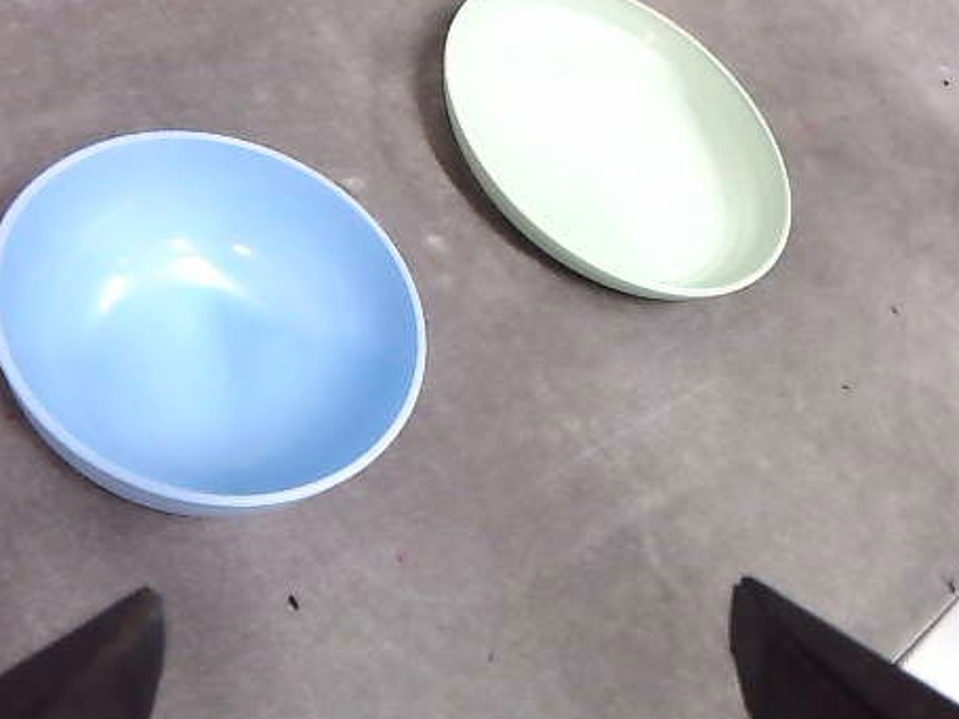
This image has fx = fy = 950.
| the bowl near x=202, y=316 L/R of the jaws | Left |
| camera-to-bowl near x=202, y=316 distance | 0.346 meters |
